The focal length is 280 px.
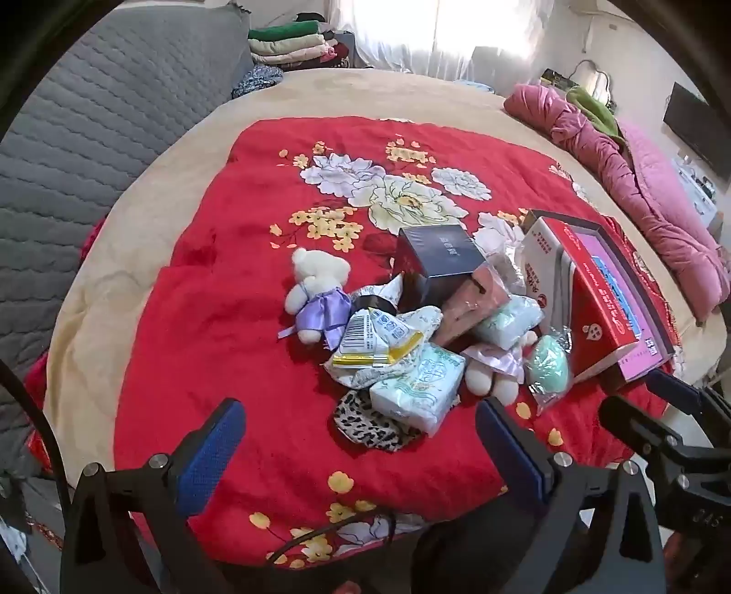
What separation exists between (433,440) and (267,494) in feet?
0.45

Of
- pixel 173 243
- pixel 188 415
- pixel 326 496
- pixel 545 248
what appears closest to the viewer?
pixel 326 496

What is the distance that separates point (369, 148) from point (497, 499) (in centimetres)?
58.7

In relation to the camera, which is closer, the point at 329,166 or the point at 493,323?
the point at 493,323

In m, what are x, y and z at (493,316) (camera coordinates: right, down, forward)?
(0.111, -0.002, 0.221)

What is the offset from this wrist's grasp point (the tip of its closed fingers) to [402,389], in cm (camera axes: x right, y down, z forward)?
(2.9, 1.5, 6.7)

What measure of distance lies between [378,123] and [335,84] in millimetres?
661

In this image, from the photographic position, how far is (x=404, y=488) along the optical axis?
188mm

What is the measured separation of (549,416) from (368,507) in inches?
7.44

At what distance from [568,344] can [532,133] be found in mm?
1070

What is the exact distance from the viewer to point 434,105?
767mm

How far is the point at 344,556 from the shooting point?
0.18 meters

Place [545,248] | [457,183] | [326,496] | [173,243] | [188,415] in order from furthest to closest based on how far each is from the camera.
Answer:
[457,183] > [173,243] > [545,248] > [188,415] > [326,496]

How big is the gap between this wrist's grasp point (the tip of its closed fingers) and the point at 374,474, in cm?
10.1

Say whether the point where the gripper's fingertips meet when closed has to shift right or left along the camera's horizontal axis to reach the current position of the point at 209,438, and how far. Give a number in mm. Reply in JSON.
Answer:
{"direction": "left", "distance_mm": 52}

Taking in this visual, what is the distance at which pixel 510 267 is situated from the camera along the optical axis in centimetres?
27.8

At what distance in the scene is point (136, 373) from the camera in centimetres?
20.4

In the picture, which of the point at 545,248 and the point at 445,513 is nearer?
the point at 445,513

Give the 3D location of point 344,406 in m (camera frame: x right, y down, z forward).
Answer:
(-0.014, 0.066, 0.205)

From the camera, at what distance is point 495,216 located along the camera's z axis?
1.285 ft

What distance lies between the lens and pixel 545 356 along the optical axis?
22.2 centimetres

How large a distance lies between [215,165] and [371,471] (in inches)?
22.44

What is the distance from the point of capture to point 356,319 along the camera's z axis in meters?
0.22

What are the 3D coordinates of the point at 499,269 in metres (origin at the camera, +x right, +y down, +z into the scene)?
(0.153, -0.056, 0.287)

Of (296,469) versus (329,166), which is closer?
(296,469)

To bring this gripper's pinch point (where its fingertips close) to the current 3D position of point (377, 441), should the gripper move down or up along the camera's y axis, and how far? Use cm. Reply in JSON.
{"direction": "down", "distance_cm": 5.4}

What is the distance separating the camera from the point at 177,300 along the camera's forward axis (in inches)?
10.10
